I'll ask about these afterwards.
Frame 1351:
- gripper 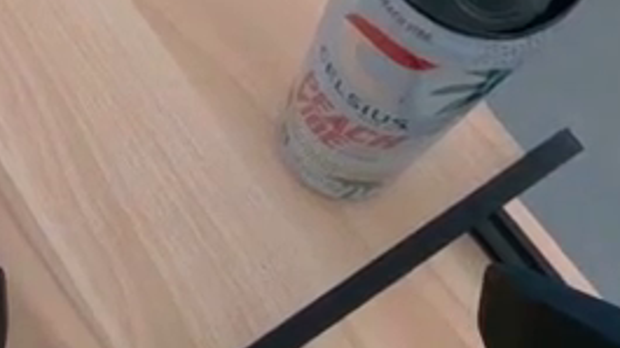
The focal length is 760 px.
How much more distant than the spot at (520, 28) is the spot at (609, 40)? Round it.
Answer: 135 cm
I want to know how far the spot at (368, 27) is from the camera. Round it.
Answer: 21 cm
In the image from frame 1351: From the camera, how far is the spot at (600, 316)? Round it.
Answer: 9 cm
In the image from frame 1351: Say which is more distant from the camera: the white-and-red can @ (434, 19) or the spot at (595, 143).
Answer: the spot at (595, 143)
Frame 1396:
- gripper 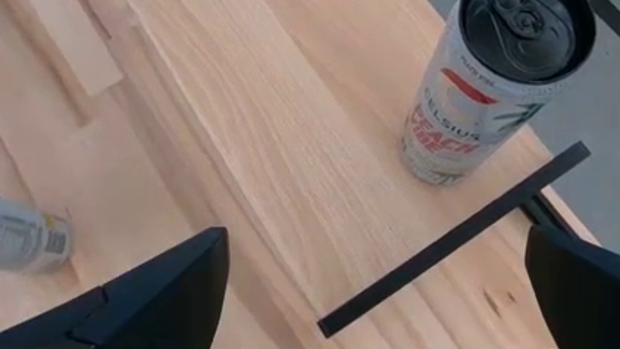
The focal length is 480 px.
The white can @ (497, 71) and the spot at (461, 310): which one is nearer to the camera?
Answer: the white can @ (497, 71)
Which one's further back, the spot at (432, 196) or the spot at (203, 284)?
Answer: the spot at (432, 196)
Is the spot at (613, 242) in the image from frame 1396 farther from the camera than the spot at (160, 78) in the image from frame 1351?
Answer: yes
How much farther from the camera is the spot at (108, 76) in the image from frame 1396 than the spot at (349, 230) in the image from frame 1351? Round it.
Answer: 19 cm
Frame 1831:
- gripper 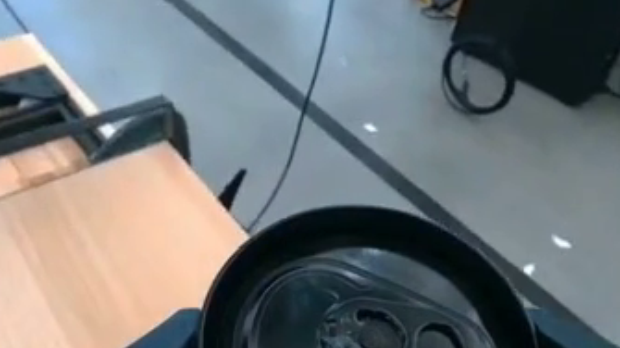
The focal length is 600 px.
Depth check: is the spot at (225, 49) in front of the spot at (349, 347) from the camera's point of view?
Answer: no
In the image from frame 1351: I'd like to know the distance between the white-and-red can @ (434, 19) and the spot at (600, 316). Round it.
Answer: 11 cm
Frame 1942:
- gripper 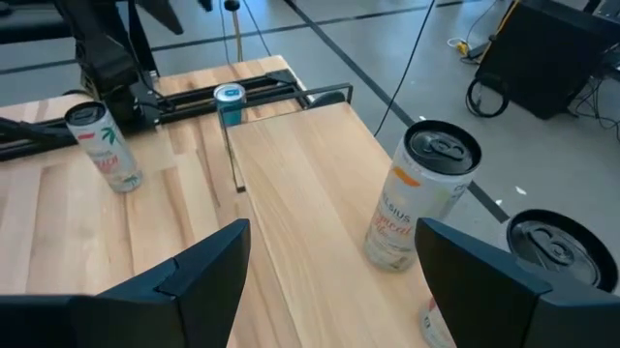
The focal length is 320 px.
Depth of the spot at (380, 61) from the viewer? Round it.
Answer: 250 cm
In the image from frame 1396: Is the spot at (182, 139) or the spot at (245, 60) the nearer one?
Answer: the spot at (245, 60)
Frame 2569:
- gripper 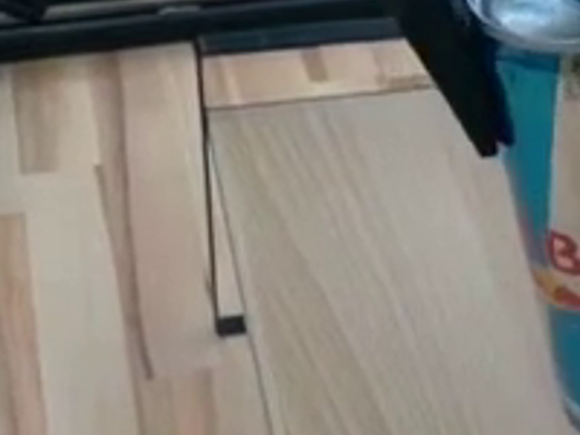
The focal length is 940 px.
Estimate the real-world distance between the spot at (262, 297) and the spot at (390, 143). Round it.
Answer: 9 cm
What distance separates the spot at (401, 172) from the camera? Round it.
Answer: 36 cm
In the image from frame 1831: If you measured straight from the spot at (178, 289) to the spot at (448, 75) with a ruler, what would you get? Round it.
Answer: 207 cm
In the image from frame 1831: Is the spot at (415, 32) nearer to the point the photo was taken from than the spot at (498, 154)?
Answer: no
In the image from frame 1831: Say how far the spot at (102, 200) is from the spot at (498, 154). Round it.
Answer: 187 cm
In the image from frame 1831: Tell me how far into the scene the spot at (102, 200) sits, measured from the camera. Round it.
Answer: 34 cm
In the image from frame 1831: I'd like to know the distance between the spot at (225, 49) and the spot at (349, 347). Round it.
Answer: 233 cm
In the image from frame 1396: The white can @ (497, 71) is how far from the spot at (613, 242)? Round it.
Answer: 133 cm
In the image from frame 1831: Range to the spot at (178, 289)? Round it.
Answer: 30 cm
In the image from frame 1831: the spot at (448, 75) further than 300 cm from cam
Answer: no
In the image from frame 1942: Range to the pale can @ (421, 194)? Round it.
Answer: 22 cm
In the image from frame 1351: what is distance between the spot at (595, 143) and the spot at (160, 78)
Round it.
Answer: 127 cm
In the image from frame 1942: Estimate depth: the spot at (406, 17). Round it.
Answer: 303 cm
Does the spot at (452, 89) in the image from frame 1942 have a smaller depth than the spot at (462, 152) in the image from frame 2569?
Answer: no
